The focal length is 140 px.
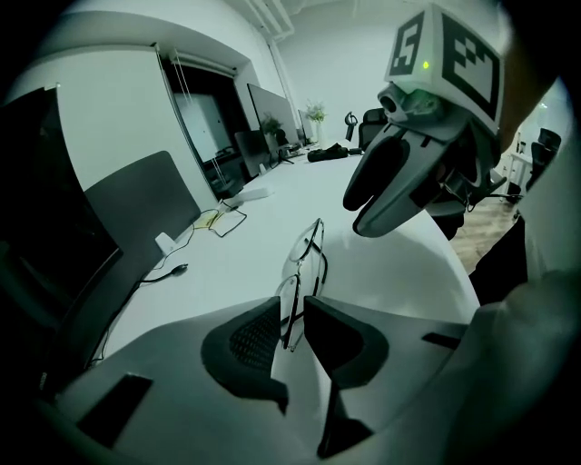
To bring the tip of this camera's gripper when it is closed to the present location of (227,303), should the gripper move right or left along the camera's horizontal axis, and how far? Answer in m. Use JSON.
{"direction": "left", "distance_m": 0.094}

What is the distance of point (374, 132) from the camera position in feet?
3.859

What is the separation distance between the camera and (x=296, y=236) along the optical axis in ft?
0.770

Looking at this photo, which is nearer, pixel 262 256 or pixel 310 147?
pixel 262 256

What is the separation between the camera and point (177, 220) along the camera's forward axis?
34.4 cm

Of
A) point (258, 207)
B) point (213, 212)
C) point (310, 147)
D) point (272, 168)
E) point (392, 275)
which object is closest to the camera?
point (392, 275)

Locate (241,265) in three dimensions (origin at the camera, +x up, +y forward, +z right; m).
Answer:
(-0.055, 0.212, -0.081)

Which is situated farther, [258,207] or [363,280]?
[258,207]

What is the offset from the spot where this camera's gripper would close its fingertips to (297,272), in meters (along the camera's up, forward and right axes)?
(-0.001, 0.065, -0.001)

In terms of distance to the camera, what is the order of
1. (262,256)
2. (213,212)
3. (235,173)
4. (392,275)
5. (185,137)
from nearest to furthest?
(392,275), (262,256), (213,212), (185,137), (235,173)

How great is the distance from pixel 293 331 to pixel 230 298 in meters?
0.097

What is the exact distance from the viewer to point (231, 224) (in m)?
0.341

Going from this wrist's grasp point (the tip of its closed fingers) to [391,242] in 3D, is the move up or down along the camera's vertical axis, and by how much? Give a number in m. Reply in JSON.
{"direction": "up", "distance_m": 0.039}

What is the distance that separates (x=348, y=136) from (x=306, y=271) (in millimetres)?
2077

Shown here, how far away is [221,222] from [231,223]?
0.053m

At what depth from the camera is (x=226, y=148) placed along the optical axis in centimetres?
107.9

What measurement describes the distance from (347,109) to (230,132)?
212.3cm

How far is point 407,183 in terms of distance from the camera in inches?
2.44

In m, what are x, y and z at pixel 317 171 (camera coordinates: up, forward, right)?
(0.246, 0.525, 0.103)

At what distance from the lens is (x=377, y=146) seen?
12.2 centimetres

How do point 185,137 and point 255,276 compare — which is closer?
point 255,276

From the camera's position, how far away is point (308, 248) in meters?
0.203

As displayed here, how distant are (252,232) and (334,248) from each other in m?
0.171

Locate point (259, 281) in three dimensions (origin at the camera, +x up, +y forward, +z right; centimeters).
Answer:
(-6.8, 18.0, -4.5)

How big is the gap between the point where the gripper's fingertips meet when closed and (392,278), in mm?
107

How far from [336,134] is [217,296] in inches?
118.13

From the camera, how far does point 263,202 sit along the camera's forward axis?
0.405 meters
